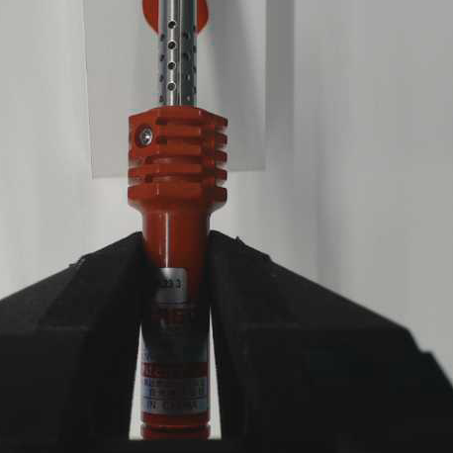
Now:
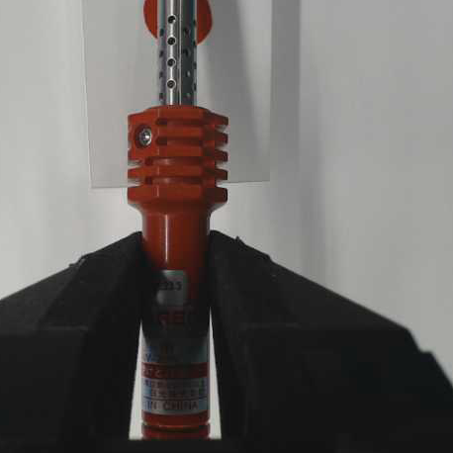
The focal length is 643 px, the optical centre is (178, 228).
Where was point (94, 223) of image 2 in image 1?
[92, 218]
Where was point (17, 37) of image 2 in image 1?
[18, 33]
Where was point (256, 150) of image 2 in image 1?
[253, 146]
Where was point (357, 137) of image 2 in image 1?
[352, 136]
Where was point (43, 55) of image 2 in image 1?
[43, 52]
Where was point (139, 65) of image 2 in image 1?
[139, 61]
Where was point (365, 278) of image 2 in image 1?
[359, 275]
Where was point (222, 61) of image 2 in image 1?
[219, 59]
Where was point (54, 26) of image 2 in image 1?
[55, 23]
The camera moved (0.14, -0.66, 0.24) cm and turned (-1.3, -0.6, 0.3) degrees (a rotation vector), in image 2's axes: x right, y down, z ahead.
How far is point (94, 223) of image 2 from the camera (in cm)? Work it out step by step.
In image 1: (92, 218)
Lens distortion: small
Corrected for the turn = (92, 218) rotated by (1.3, 0.6, -0.3) degrees = (99, 204)
Shift in y = 204 − 223 = -19 px
Pixels from centre = 204 − 228 = -24 px
Depth = (focal length × move down − pixels from centre × move ahead) ÷ shift = (643 × (-0.66) − (-24) × 0.24) ÷ (-19) = (-424.38 − (-5.76)) ÷ (-19) = -418.62 ÷ (-19) = 22.0 cm
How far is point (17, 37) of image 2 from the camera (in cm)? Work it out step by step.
In image 1: (18, 33)
Lens distortion: small
Corrected for the turn = (18, 33) rotated by (1.3, 0.6, -0.3) degrees = (23, 18)
Shift in y = 18 − 37 = -19 px
Pixels from centre = 18 − 228 = -210 px
Depth = (focal length × move down − pixels from centre × move ahead) ÷ shift = (643 × (-0.66) − (-210) × 0.24) ÷ (-19) = (-424.38 − (-50.4)) ÷ (-19) = -373.98 ÷ (-19) = 19.7 cm
